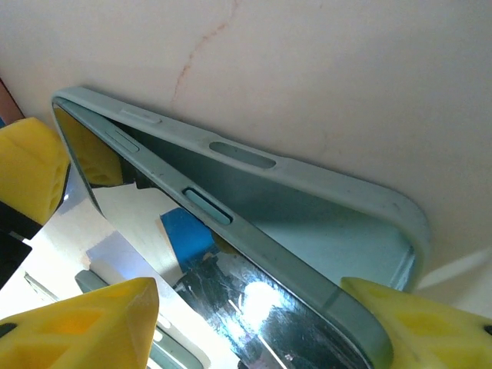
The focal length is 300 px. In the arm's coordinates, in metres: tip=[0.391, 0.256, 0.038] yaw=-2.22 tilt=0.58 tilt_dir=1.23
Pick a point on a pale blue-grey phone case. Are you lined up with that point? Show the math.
Pale blue-grey phone case: at (307, 231)
Going straight down, the gripper lands at: (283, 244)
Offset right in the picture ≈ 0.010 m
Offset up in the picture ≈ 0.018 m
Picture right, in the arm's axes = (cos(yaw), sin(yaw)) = (cos(-2.22), sin(-2.22)) = (-0.605, -0.797)
Picture up, in the arm's axes = (-sin(yaw), cos(yaw)) = (0.797, -0.605)
Move = offset right · picture right + offset up · picture up = 0.010 · (-0.605, -0.797) + 0.018 · (0.797, -0.605) = (0.008, -0.019) m
Target = tip + move = (0.391, 0.256) + (0.008, -0.019) = (0.399, 0.237) m
Distance to move = √(0.008² + (-0.019)²) = 0.021 m
Lined up (within 0.02 m)? 0.021 ≥ 0.02, so no
